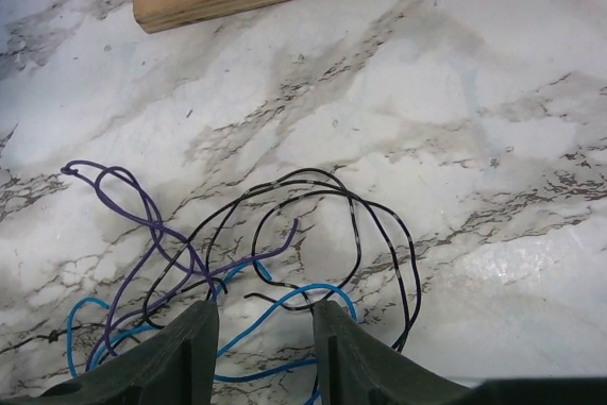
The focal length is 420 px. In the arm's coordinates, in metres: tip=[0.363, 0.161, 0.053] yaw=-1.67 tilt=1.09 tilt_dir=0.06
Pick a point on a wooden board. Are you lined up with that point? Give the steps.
Wooden board: at (153, 15)
Where the gripper would land, going straight down: (293, 316)
Offset right in the image: about -0.068 m
Offset up in the image: about 0.155 m
Image right, in the arm's axes = (cos(yaw), sin(yaw)) = (cos(-1.67), sin(-1.67)) = (-0.099, -0.995)
Image up, in the arm's axes = (-sin(yaw), cos(yaw)) = (0.995, -0.099)
Move = offset right * image right + offset up * image up = -0.068 * (-0.099, -0.995) + 0.155 * (0.995, -0.099) = (0.161, 0.052) m
Target = tip + move = (0.363, 0.161) + (0.161, 0.052) = (0.524, 0.213) m
Distance to move = sqrt(0.161^2 + 0.052^2) = 0.169 m
Lined up (within 0.02 m)? 0.169 >= 0.02, so no
